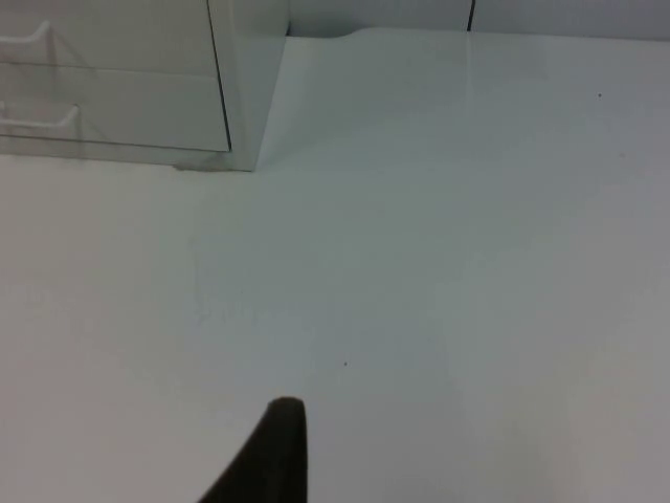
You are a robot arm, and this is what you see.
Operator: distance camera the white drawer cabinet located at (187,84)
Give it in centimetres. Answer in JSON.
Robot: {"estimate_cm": 50.6}
